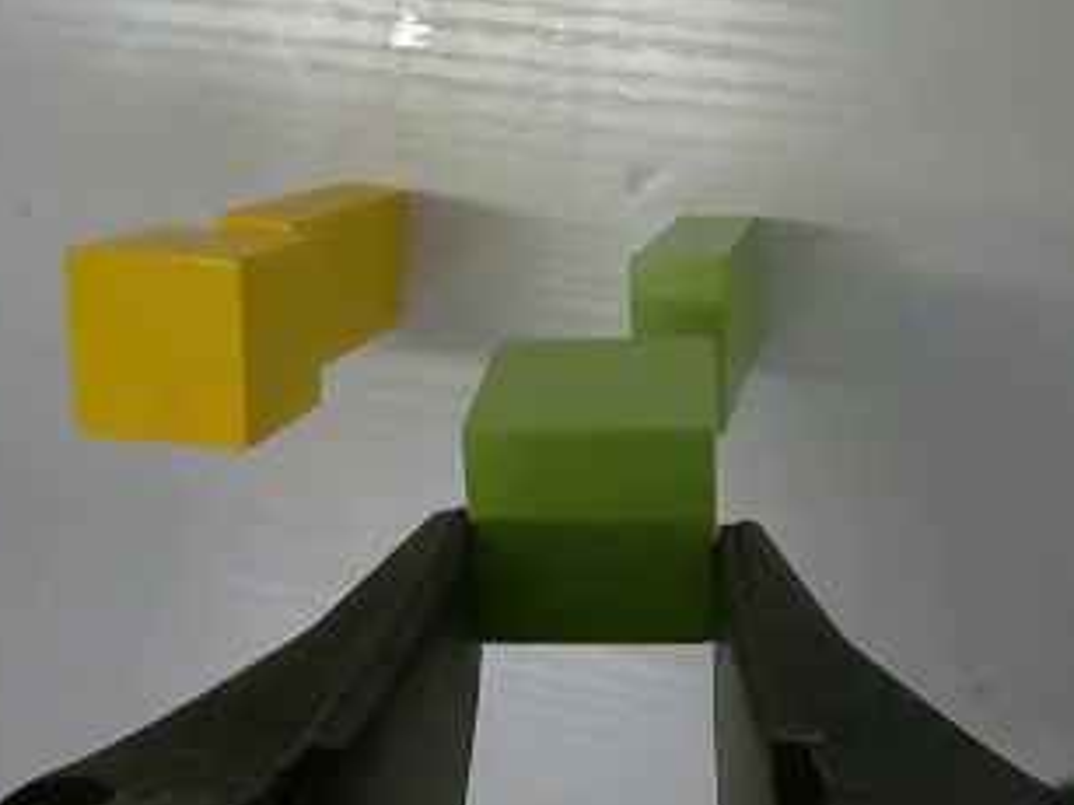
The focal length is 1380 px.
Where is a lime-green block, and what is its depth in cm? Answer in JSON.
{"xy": [592, 435], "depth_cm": 13.5}
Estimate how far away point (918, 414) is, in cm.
23.5
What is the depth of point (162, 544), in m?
0.265
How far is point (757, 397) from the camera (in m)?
0.239
